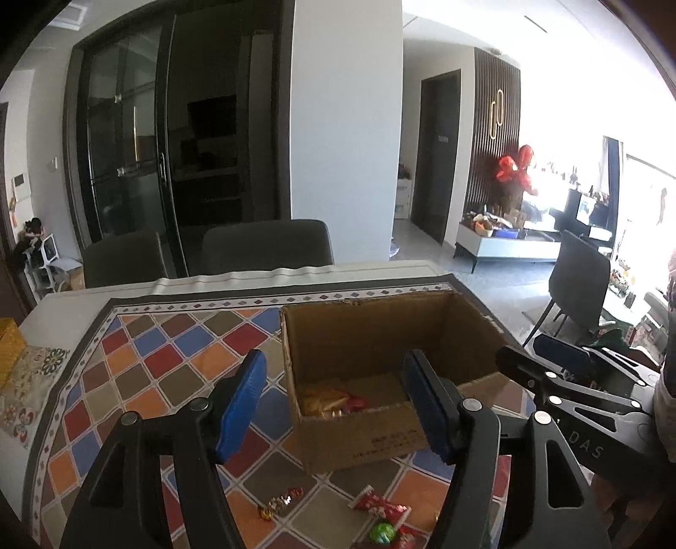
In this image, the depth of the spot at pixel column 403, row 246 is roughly 2.76 metres.
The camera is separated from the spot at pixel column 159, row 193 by 1.24 metres.
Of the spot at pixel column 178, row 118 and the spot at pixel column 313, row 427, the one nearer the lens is the spot at pixel column 313, row 427.
